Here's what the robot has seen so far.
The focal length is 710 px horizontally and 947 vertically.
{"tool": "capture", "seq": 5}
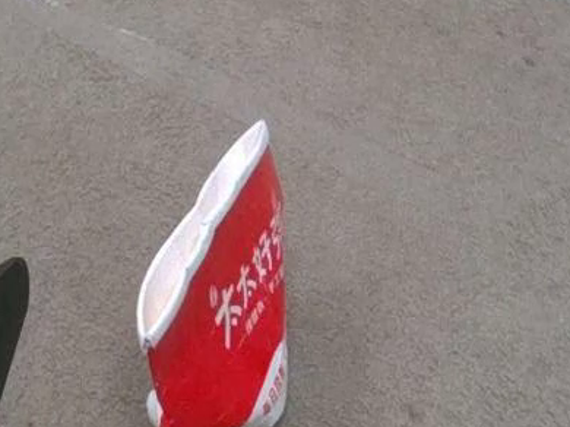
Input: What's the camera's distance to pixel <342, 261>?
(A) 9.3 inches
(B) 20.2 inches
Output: B
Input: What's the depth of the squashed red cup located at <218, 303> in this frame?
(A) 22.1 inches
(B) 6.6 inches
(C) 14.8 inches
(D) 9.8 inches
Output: C
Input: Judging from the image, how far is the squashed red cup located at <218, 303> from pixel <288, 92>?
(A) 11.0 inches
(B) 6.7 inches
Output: A
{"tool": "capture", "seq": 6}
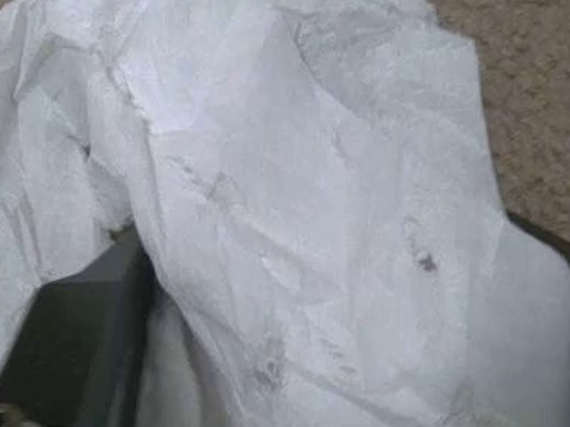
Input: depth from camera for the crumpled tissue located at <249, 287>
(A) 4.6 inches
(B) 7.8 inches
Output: A
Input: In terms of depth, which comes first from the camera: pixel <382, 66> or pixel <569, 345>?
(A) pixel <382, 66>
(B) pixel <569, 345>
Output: B
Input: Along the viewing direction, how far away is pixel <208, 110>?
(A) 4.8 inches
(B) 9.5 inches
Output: A
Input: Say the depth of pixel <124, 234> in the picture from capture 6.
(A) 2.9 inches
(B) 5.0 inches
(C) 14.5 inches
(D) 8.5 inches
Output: B
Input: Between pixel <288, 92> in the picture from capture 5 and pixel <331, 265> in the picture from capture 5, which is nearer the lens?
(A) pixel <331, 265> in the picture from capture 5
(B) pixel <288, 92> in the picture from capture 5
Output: A
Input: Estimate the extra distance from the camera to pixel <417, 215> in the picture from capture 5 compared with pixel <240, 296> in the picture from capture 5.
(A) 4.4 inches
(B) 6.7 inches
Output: B
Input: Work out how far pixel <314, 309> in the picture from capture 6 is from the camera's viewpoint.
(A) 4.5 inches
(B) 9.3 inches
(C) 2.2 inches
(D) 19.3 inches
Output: A
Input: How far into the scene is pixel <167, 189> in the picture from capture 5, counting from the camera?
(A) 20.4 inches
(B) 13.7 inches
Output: A
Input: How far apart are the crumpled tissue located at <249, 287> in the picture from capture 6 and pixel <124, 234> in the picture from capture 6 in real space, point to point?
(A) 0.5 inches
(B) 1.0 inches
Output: B
